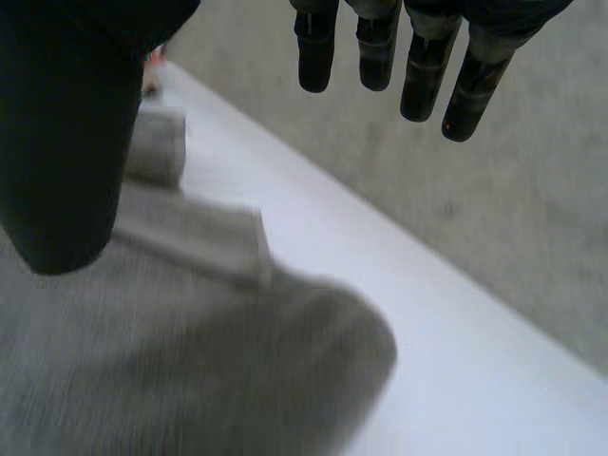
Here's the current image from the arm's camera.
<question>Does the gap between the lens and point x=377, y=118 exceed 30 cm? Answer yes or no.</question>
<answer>Yes.</answer>
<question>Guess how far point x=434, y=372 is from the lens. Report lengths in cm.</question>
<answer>Close to 31.4 cm.</answer>
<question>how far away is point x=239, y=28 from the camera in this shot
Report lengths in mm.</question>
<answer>Roughly 802 mm.</answer>
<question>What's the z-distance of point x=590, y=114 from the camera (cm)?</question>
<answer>50.5 cm.</answer>
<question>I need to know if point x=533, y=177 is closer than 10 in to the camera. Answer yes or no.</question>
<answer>No.</answer>
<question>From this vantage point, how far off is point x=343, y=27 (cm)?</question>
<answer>The depth is 67.8 cm.</answer>
